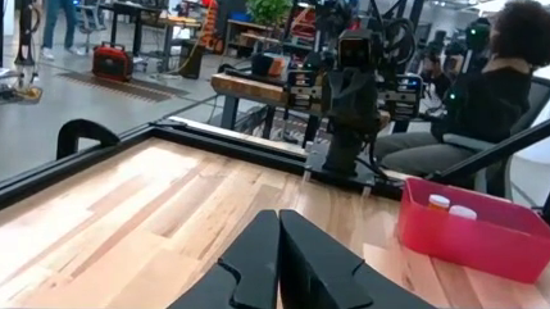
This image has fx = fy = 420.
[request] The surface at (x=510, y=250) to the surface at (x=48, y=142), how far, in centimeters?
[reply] 305.5 cm.
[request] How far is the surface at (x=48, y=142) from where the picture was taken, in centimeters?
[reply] 289.4 cm.
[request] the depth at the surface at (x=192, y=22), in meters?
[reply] 4.879 m.
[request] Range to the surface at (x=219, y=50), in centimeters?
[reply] 516.9 cm.
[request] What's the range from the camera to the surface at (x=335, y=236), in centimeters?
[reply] 57.3 cm.
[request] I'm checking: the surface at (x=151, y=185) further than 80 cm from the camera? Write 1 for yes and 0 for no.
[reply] 0
